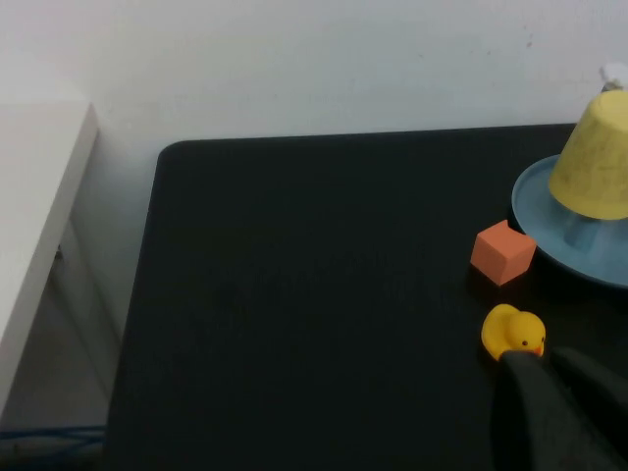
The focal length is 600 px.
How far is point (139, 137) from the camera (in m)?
0.720
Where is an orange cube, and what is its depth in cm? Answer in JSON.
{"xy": [502, 254], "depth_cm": 53.8}
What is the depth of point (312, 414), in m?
0.453
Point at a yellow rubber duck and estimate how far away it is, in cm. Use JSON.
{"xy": [508, 329], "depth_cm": 48.2}
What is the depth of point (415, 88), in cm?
70.3
